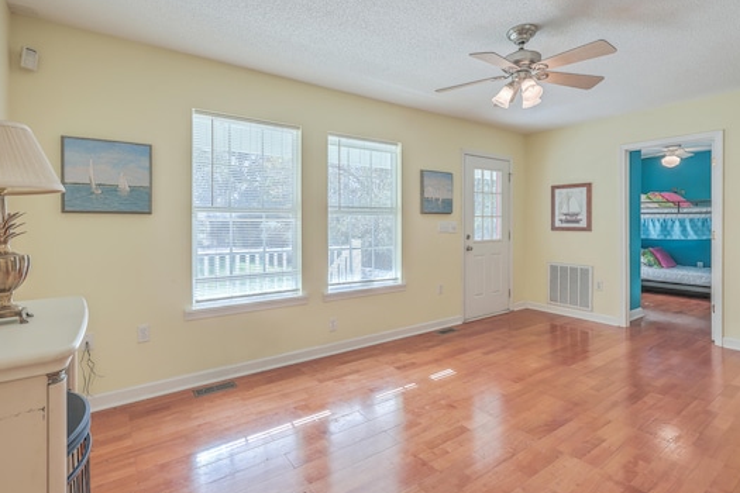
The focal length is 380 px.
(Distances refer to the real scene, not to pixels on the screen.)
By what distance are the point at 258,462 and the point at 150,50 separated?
108 inches

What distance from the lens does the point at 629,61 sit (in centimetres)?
290

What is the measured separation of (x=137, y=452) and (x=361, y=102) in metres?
3.21

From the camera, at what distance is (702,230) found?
6.50 meters

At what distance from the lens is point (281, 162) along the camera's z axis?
10.6ft

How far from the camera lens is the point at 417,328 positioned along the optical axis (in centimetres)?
424

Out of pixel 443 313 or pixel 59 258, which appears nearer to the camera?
pixel 59 258

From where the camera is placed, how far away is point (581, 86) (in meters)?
2.51

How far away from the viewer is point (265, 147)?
3129mm

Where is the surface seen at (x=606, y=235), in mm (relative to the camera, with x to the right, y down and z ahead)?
(2784, -135, 4593)

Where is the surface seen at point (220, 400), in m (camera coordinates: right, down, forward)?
(-1.03, 1.05, 2.67)

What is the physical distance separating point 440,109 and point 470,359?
2601 mm

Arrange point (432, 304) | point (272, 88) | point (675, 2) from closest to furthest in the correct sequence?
1. point (675, 2)
2. point (272, 88)
3. point (432, 304)

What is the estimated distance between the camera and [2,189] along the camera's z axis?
112cm

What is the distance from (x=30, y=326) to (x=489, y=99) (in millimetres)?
3858

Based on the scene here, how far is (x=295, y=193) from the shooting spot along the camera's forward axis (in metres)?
3.30

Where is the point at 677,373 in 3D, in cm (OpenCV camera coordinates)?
(243, 100, 315)

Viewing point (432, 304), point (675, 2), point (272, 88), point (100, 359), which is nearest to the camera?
point (675, 2)

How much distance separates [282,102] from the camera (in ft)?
10.5

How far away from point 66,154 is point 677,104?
5404mm

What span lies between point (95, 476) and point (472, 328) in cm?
358

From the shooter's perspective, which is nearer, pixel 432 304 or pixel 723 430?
pixel 723 430

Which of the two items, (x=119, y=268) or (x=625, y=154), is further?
(x=625, y=154)
